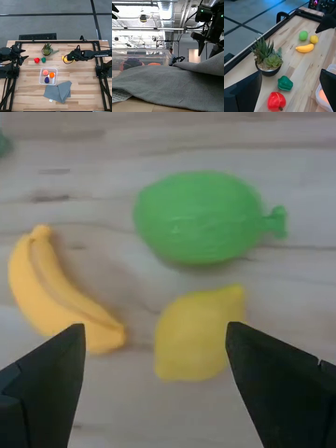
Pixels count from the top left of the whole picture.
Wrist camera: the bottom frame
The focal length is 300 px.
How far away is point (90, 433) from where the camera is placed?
0.19 meters

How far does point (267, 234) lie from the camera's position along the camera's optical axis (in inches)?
7.44

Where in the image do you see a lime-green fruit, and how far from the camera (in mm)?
[207,217], 151 mm

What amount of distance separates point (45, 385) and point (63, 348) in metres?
0.02

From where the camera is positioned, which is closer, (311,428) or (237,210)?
(311,428)

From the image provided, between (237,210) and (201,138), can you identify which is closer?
(237,210)

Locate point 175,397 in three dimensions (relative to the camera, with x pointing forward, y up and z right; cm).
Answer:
(18.4, -7.1, 0.4)

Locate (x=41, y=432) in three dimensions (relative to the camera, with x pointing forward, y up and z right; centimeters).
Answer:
(6.3, -3.4, -2.8)

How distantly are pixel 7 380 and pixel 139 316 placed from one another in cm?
13.3

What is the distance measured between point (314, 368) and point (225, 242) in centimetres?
9.0

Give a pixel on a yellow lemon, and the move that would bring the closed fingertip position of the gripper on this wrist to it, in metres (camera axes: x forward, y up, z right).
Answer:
(196,333), offset (0.041, -0.007, 0.017)

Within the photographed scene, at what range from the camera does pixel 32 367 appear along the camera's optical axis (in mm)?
67

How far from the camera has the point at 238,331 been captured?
0.10 meters

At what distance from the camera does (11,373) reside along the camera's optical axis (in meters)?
0.06

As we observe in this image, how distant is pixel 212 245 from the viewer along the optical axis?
0.511 ft

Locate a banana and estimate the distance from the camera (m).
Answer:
(62, 294), 0.171 m

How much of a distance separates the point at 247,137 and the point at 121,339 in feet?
0.48

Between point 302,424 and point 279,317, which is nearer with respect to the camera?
point 302,424

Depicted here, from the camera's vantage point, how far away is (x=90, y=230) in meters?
0.20

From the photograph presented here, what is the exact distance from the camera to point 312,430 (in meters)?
0.07
